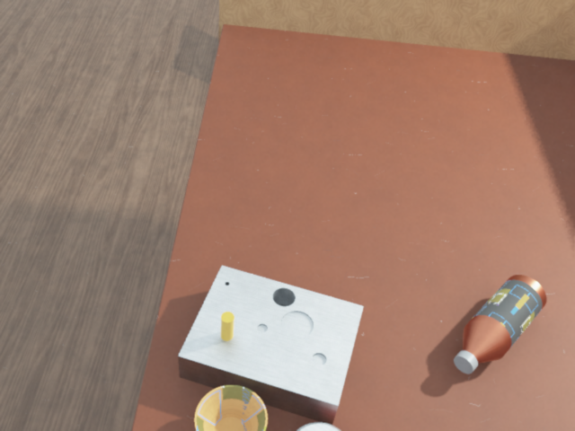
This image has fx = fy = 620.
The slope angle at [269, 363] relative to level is 0 degrees.
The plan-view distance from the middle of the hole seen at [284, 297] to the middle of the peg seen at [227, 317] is 10.3 cm.
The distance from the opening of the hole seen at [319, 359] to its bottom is 0.4 cm.
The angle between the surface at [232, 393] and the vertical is 28 degrees.
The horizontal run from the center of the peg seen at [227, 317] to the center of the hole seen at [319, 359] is 12.8 cm.
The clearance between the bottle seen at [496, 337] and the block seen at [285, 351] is 14.0 cm.
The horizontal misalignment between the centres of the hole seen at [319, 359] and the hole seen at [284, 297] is 11.0 cm.
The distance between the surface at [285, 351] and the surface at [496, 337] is 29.8 cm.
